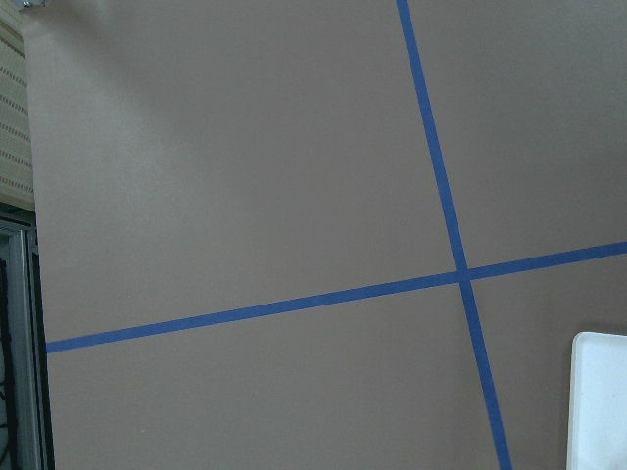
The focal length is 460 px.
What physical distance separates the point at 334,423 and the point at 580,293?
23.5 cm

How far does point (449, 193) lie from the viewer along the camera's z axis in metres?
0.41

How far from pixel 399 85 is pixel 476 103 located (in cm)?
7.3

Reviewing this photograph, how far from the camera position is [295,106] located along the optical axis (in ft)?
1.45

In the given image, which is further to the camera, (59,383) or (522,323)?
(59,383)

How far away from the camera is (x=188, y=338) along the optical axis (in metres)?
0.42

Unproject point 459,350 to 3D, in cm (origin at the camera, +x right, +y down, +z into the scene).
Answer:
(12.4, 9.5, 38.7)

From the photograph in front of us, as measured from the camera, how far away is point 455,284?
39.6 centimetres

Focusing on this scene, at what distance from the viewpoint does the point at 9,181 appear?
1.14 meters

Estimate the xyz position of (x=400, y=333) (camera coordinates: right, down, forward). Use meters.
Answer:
(0.075, 0.083, 0.395)

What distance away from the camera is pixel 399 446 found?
0.38 meters

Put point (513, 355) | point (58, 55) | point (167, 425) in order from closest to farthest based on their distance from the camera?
point (513, 355) < point (167, 425) < point (58, 55)

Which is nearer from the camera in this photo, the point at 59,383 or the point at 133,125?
the point at 59,383

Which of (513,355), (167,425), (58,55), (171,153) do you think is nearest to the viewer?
(513,355)

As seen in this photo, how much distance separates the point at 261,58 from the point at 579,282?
35.9 cm

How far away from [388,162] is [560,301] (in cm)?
18.9

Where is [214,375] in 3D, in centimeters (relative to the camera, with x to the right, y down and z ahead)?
(-9.0, 12.4, 41.1)

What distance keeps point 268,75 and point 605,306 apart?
1.207 feet

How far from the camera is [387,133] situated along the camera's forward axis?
42.6 centimetres

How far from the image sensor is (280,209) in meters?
0.43

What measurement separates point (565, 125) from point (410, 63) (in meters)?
0.15

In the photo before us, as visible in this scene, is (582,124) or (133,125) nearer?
(582,124)

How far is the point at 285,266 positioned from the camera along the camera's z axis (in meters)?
0.42
